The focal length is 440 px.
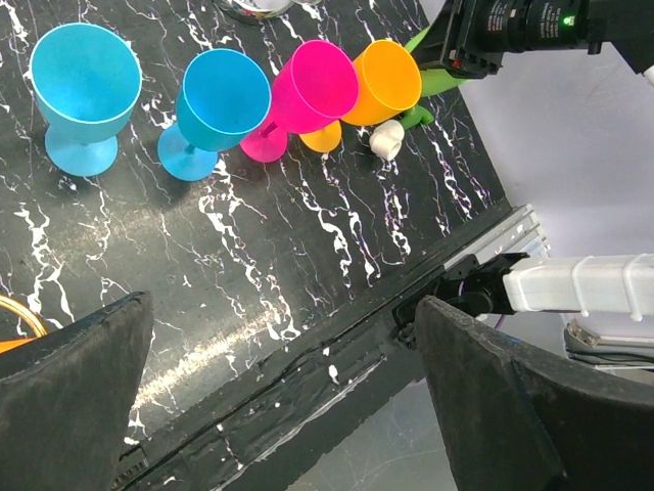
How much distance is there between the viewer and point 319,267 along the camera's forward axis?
2.011 feet

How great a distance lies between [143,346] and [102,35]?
0.32 metres

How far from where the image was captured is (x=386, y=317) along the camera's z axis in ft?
2.18

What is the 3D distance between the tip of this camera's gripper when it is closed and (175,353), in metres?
0.40

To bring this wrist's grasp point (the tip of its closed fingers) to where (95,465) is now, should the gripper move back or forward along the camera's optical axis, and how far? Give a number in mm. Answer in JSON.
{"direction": "back", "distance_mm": 48}

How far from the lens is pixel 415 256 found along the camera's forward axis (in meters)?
0.71

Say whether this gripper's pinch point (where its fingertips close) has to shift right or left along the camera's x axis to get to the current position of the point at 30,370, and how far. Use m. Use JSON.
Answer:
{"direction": "left", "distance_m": 0.040}

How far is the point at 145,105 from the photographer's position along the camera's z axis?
51.6cm

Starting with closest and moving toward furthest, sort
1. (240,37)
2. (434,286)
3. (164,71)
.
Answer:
1. (164,71)
2. (240,37)
3. (434,286)

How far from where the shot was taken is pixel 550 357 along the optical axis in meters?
0.10

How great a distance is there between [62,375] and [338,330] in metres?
0.54

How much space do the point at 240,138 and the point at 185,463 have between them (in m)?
0.37

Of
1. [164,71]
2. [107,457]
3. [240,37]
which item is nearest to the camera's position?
[107,457]

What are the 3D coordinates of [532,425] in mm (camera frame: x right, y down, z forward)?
(37, 32, 81)

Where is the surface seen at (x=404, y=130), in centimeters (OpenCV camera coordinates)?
(12.4, -18.6, 73.2)

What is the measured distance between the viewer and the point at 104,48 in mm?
359

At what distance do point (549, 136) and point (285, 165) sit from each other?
465 millimetres

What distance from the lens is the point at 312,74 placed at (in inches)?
19.72

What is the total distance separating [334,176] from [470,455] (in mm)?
561

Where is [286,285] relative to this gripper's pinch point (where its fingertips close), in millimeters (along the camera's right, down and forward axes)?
(-39, 34, 435)

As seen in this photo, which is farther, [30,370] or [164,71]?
[164,71]

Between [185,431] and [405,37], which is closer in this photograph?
[185,431]

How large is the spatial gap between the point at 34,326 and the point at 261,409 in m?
0.28

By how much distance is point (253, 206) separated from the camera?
573mm

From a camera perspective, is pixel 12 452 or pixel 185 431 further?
pixel 185 431

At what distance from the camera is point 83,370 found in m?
0.10

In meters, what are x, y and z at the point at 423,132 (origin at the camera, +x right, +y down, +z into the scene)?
(0.160, -0.188, 0.755)
